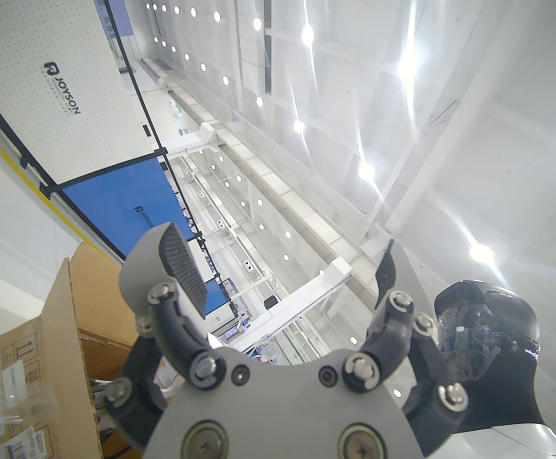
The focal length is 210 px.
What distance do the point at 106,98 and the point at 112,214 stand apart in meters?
1.19

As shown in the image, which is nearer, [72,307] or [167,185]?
[72,307]

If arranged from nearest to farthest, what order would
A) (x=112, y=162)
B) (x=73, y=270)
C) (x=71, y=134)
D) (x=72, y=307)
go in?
1. (x=72, y=307)
2. (x=73, y=270)
3. (x=71, y=134)
4. (x=112, y=162)

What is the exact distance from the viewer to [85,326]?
319 millimetres

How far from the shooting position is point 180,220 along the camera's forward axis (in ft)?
9.15

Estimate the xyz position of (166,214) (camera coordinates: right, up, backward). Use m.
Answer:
(-1.493, 0.196, -2.603)

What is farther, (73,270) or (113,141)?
(113,141)

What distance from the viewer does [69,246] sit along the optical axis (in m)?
1.77

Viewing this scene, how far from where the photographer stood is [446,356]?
391mm

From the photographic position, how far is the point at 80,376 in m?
0.17

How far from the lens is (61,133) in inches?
61.19

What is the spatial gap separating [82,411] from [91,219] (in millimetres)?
2737

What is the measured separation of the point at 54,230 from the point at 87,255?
2099mm

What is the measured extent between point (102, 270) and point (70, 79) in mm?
2017

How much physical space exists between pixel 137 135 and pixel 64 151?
0.59m

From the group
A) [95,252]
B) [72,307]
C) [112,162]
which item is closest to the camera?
[72,307]

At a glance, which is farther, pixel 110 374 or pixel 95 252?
pixel 110 374

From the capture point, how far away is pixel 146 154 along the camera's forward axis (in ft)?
6.68

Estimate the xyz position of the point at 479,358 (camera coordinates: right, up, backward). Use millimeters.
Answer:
(345, -229, -334)

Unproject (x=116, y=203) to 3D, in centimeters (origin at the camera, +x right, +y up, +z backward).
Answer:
(-180.7, 27.9, -216.6)

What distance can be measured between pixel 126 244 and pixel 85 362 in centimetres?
273.5

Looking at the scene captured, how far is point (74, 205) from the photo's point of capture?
1942mm

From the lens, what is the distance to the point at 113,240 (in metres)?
2.42
